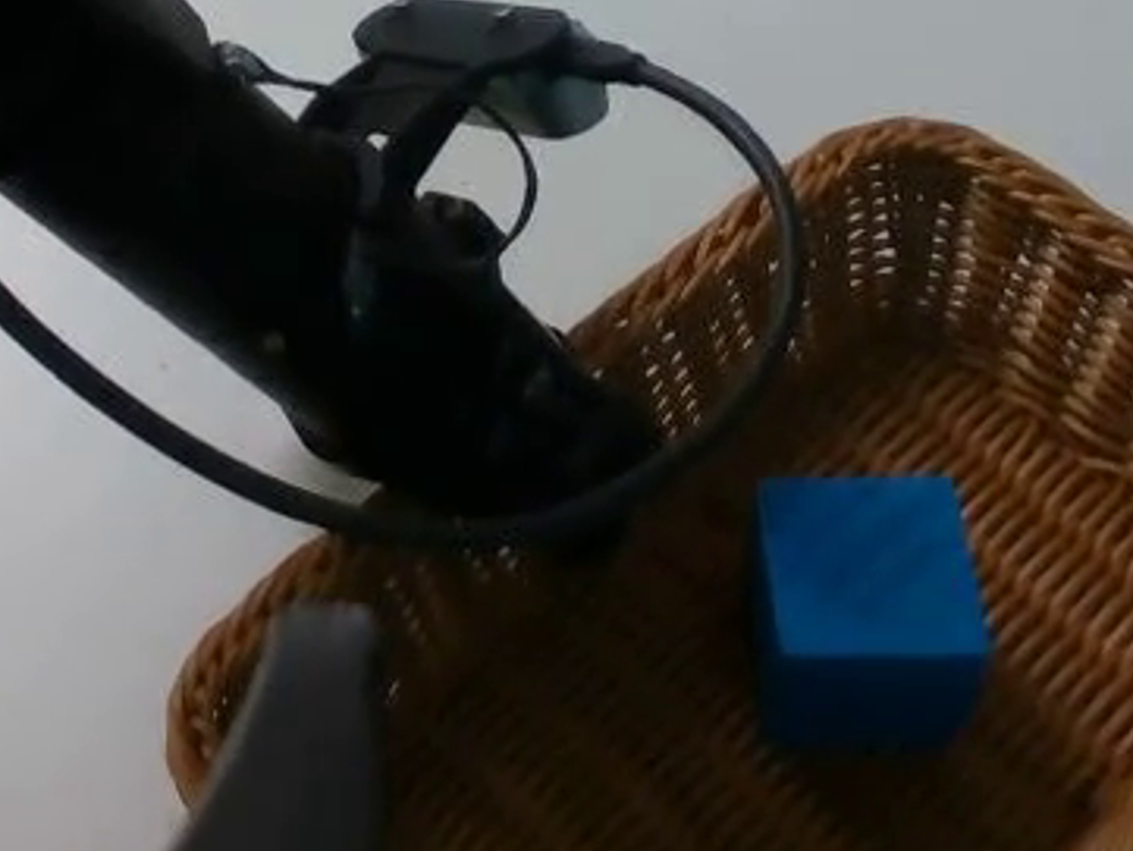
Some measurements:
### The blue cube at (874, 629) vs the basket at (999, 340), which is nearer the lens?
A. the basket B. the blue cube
B

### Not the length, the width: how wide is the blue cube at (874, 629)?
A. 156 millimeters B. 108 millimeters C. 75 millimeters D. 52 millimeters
D

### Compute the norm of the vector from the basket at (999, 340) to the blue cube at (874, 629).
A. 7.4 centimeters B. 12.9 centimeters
B

